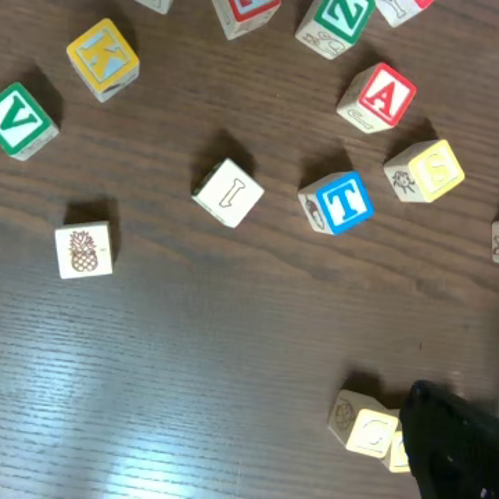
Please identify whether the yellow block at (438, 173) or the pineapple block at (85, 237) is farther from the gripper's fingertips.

yellow block

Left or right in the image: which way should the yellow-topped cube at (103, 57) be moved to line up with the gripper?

right

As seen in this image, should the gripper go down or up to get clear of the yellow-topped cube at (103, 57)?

down

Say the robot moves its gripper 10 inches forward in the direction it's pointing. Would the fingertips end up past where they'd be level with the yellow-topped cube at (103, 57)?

yes

